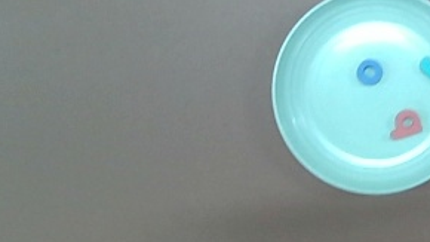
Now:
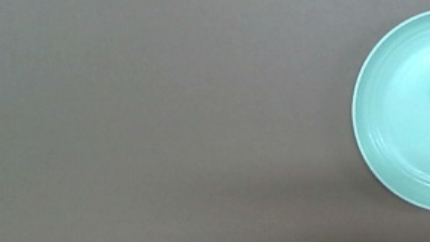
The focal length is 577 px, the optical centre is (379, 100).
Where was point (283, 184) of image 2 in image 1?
[211, 179]
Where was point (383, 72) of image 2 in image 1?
[302, 57]
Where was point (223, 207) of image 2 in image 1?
[150, 207]
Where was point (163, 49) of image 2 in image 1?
[78, 50]
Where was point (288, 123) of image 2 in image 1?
[211, 117]
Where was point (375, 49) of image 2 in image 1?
[291, 34]
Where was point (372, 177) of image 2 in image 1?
[300, 165]
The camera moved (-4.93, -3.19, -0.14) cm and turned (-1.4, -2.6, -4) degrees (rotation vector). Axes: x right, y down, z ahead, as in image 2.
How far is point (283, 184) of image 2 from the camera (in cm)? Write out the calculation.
Match in image 1: (211, 179)
Lens distortion: small
With the camera's turn undone = (211, 179) rotated by (1.4, 2.6, 4) degrees = (235, 153)
Shift in x = 235 - 283 = -48 px
Pixels from centre = 235 - 379 = -144 px
Depth = (focal length × move right - pixels from centre × move ahead) / shift = (577 × (-4.93) - (-144) × (-0.14)) / (-48) = (-2844.61 - 20.16) / (-48) = -2864.77 / (-48) = 59.7 cm
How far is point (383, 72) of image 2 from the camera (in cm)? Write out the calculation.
Match in image 1: (302, 57)
Lens distortion: small
With the camera's turn undone = (302, 57) rotated by (1.4, 2.6, 4) degrees = (332, 39)
Shift in x = 332 - 383 = -51 px
Pixels from centre = 332 - 379 = -47 px
Depth = (focal length × move right - pixels from centre × move ahead) / shift = (577 × (-4.93) - (-47) × (-0.14)) / (-51) = (-2844.61 - 6.58) / (-51) = -2851.19 / (-51) = 55.9 cm
